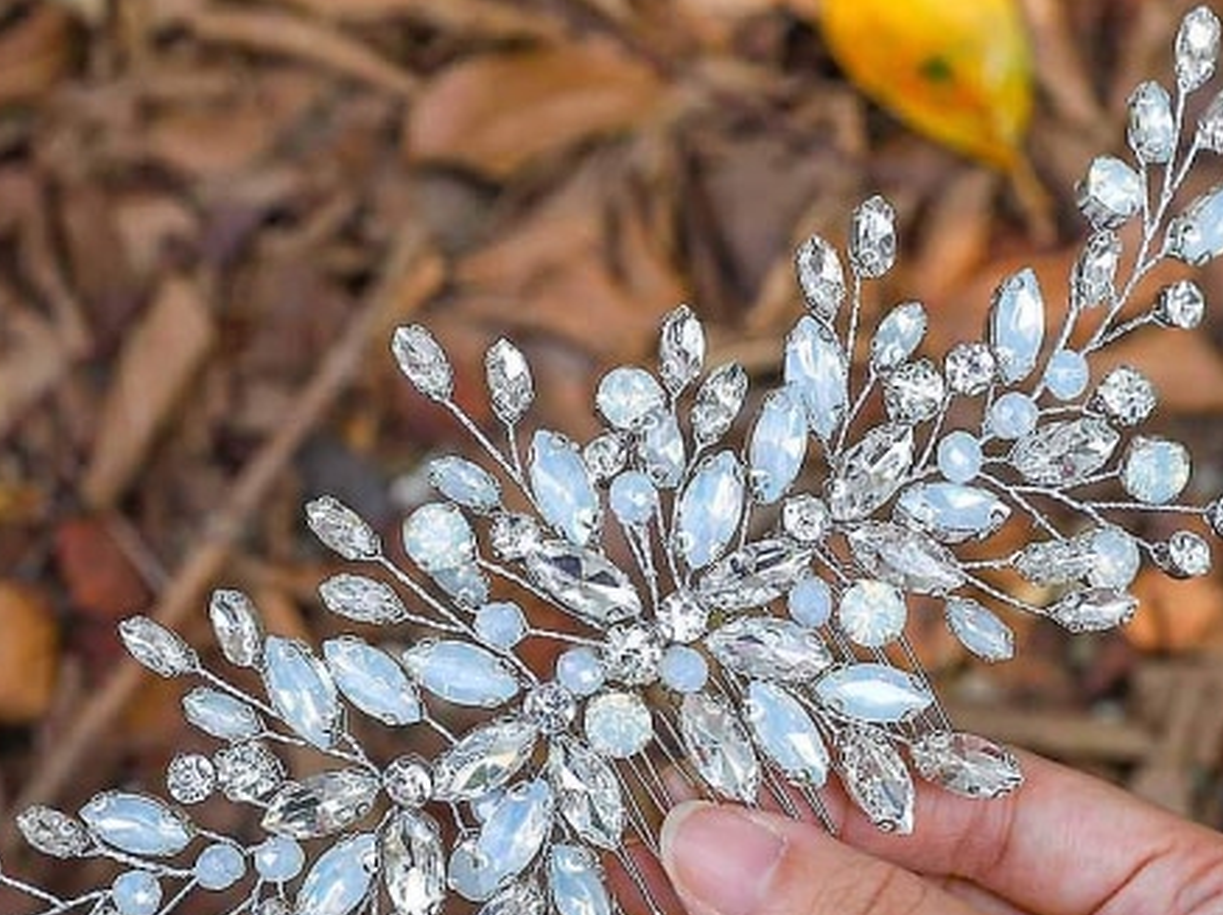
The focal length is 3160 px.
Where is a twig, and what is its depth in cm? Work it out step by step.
Location: (233, 519)
Endpoints: (26, 804), (418, 239)
Size in pixels = √((418 - 26)² + (804 - 239)²) = 688 px
Physical size ≈ 11.2 cm
Distance from the camera = focal length · physical size / size in pixels = 3160 · 11.2 / 688 = 51.4 cm
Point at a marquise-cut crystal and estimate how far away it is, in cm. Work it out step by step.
Location: (771, 650)
Endpoints: (709, 639), (829, 658)
Size in pixels = √((829 - 709)² + (658 - 639)²) = 121 px
Physical size ≈ 1.5 cm
Distance from the camera = focal length · physical size / size in pixels = 3160 · 1.5 / 121 = 39.2 cm
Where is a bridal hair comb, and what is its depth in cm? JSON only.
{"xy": [619, 658], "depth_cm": 39.3}
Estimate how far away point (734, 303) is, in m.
0.536
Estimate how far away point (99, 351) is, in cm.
52.5
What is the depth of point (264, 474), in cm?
51.9
